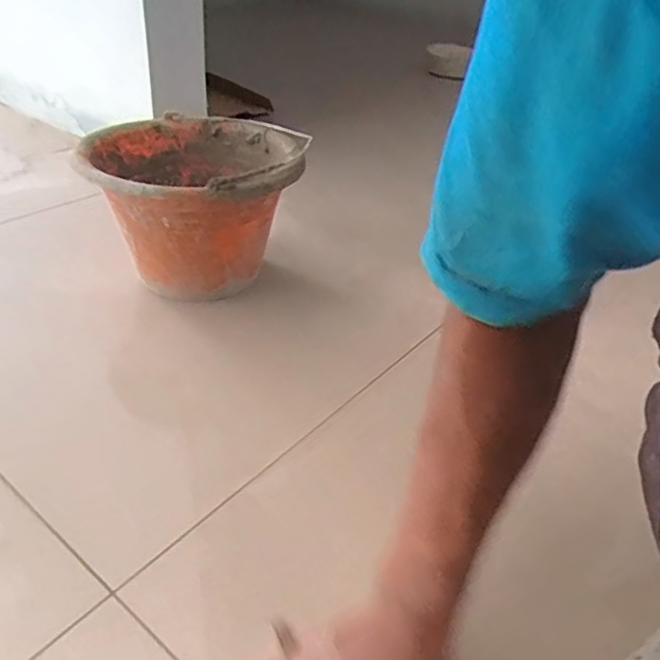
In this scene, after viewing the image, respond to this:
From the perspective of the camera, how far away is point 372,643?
1.104 feet

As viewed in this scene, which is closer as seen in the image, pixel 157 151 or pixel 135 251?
pixel 135 251

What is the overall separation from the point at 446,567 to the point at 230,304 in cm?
47.1

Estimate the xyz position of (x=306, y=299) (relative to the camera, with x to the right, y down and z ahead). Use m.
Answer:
(-0.032, -0.042, 0.799)

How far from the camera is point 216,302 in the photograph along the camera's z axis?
73.0 centimetres

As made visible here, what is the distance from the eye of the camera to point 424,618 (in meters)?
0.337

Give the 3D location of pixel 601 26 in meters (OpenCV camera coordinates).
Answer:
(0.090, -0.100, 0.194)

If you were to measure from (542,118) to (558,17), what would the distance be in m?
0.036

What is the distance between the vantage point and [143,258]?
0.632 meters

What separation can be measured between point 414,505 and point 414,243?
543mm

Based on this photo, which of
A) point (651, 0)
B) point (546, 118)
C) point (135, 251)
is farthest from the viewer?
point (135, 251)

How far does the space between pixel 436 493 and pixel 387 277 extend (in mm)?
509

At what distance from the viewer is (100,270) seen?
644 millimetres

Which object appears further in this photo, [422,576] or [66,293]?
[66,293]

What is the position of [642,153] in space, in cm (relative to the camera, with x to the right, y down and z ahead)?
(10.8, -6.1, 20.4)

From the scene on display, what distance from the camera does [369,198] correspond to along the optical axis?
795 mm

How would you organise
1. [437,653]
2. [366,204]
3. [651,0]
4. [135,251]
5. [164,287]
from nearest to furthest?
[651,0] < [437,653] < [135,251] < [164,287] < [366,204]

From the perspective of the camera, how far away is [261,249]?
0.716 metres

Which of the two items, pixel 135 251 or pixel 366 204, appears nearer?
pixel 135 251

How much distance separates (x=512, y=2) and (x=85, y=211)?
46.9 centimetres

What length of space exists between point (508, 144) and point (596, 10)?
6.6 centimetres

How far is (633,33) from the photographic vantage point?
0.186m

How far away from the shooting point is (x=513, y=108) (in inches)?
9.59
